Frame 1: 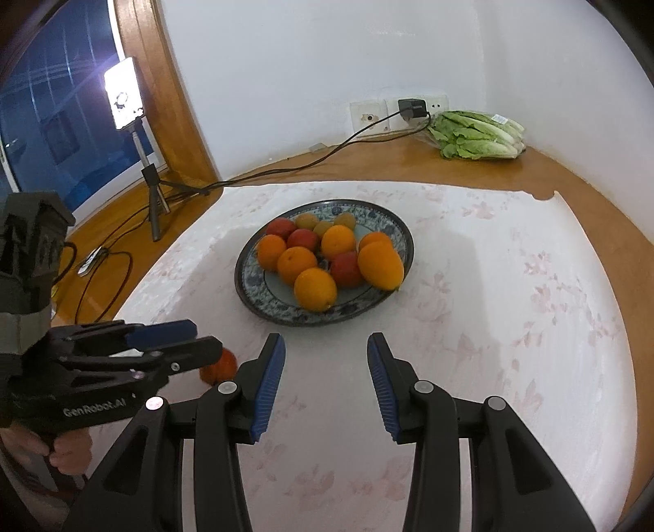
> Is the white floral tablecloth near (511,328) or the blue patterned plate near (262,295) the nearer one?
The white floral tablecloth
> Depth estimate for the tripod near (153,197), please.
40.2 centimeters
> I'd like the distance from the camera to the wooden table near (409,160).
40.6 centimeters
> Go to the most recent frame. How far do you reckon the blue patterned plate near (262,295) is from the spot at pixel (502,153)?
45.7 centimeters
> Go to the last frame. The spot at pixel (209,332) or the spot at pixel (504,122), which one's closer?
The spot at pixel (209,332)
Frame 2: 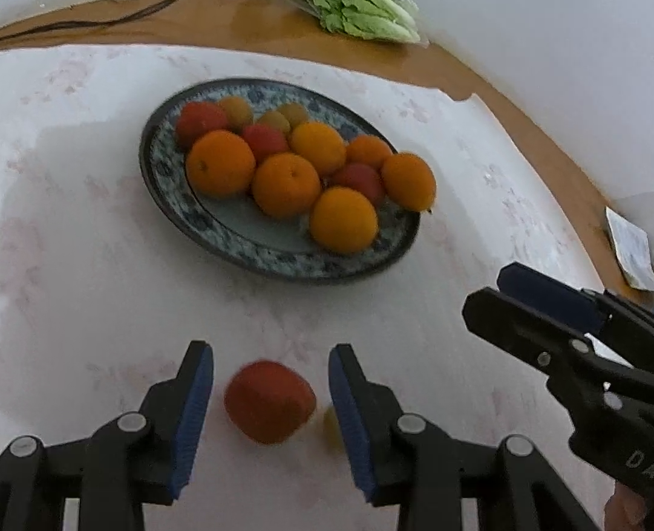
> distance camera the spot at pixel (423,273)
23.0 centimeters
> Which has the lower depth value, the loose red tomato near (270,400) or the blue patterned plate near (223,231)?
The loose red tomato
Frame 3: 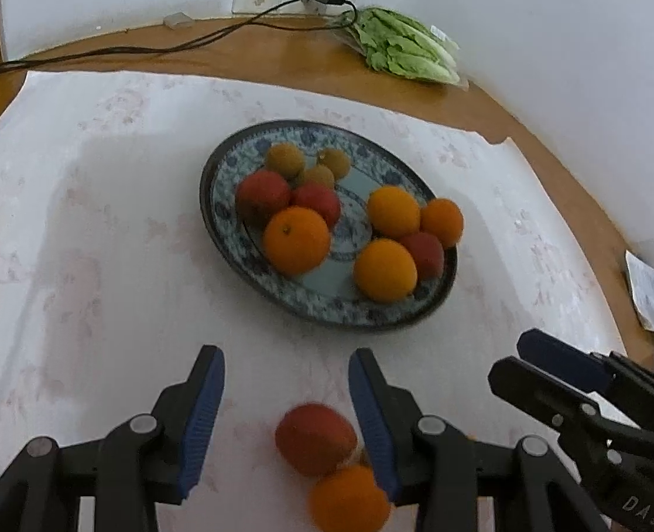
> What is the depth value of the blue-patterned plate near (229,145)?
22.2 centimeters
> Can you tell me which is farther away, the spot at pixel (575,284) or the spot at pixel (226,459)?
The spot at pixel (575,284)
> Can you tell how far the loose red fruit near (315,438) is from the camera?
13.2 centimeters
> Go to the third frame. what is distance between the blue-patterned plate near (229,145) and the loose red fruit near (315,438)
18.4 centimeters
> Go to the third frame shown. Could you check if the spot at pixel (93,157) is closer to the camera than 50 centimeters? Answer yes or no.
Yes
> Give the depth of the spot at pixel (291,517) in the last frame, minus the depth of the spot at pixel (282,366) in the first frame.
3.0 centimeters
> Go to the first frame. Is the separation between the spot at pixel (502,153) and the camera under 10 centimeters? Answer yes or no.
No
